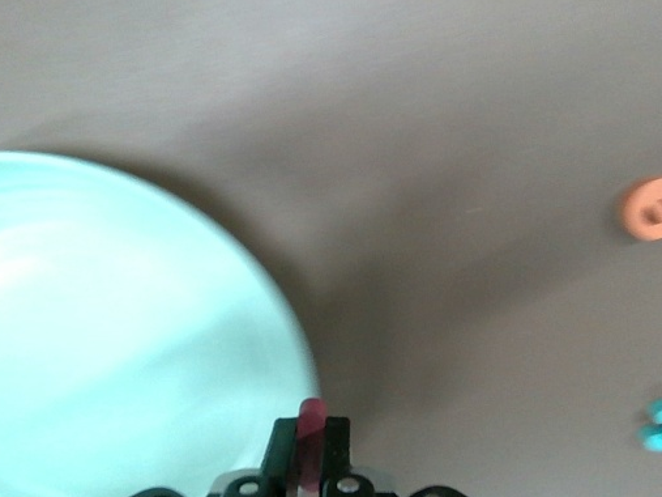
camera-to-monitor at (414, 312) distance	no monitor in view
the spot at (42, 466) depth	220 millimetres
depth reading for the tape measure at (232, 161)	no tape measure visible
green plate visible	yes
